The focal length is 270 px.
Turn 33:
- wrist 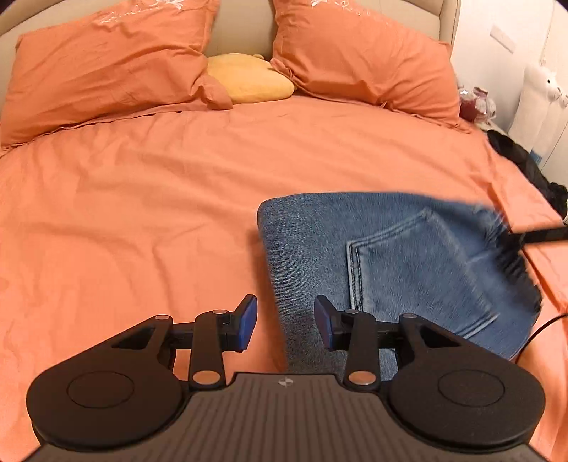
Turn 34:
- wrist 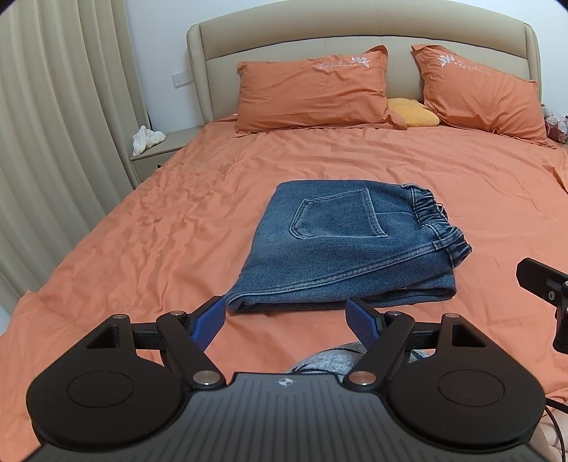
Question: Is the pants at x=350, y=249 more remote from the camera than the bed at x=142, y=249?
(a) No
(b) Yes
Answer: (a) No

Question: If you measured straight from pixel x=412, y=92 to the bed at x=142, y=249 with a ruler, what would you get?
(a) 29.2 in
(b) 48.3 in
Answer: (b) 48.3 in

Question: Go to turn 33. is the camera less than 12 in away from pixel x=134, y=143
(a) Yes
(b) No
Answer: (b) No

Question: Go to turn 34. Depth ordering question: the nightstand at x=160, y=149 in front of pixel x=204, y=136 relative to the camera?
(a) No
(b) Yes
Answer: (a) No

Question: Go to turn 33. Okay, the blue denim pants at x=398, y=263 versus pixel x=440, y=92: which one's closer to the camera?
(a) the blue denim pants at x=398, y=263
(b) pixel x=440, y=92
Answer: (a) the blue denim pants at x=398, y=263

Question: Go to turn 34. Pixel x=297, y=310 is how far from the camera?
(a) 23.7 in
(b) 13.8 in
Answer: (b) 13.8 in

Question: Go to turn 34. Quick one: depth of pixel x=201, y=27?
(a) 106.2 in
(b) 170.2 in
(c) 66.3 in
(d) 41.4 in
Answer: (d) 41.4 in

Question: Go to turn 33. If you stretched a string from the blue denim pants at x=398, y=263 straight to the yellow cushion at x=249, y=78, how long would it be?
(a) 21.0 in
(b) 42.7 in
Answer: (a) 21.0 in

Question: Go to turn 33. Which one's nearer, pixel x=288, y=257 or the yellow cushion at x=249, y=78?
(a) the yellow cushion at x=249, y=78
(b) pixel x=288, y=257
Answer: (b) pixel x=288, y=257

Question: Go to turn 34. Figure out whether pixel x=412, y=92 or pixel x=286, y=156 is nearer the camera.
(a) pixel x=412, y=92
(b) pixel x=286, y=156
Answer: (b) pixel x=286, y=156

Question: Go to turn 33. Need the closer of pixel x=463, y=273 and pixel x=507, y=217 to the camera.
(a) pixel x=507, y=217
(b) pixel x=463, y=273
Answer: (b) pixel x=463, y=273

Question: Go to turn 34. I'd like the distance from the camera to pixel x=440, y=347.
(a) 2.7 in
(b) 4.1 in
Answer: (a) 2.7 in

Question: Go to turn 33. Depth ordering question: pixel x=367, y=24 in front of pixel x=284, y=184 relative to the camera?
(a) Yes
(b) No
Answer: (b) No

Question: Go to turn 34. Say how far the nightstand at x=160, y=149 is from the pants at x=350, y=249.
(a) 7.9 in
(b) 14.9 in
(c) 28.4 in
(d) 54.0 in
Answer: (d) 54.0 in

